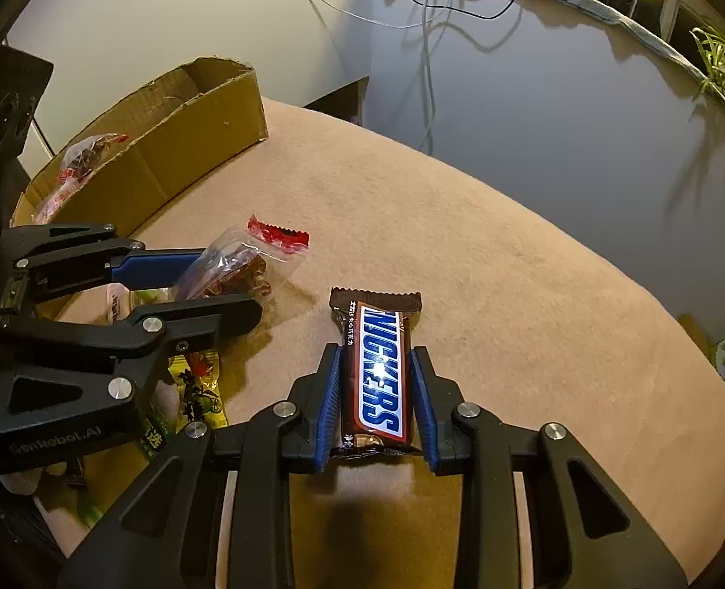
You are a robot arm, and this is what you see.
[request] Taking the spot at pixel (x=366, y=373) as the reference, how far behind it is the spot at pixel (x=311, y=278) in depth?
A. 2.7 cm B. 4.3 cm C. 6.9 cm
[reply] B
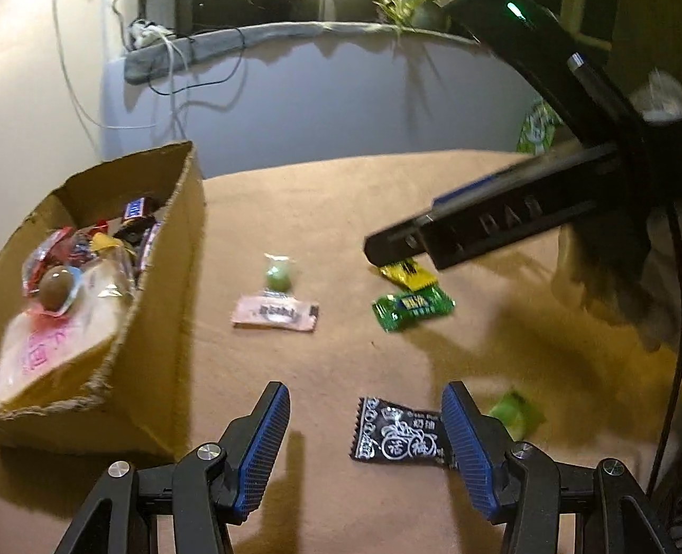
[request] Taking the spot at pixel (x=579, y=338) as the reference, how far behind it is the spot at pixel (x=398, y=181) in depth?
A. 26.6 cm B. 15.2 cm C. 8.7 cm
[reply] B
